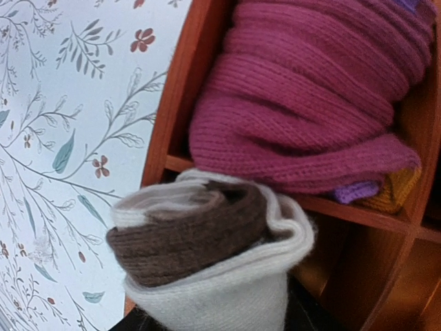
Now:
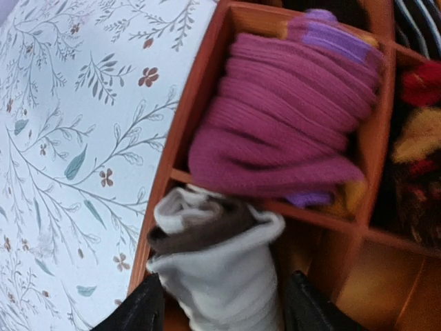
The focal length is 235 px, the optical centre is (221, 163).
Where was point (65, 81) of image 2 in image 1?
[44, 60]
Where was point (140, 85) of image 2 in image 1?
[132, 50]
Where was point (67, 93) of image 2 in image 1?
[48, 73]
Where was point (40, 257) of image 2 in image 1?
[39, 263]
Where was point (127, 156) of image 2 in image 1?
[124, 138]
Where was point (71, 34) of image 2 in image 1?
[48, 8]
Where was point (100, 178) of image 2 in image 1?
[93, 168]
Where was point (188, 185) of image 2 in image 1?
moved
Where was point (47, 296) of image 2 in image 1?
[53, 303]
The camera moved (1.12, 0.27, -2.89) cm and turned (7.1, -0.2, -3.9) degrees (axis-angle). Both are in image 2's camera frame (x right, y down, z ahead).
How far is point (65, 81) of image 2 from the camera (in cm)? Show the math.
In image 1: (44, 60)
Lens distortion: too large to triangulate
Estimated depth: about 17.7 cm
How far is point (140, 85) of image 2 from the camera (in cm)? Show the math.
In image 1: (132, 50)
Lens distortion: too large to triangulate
Estimated depth: about 15.9 cm
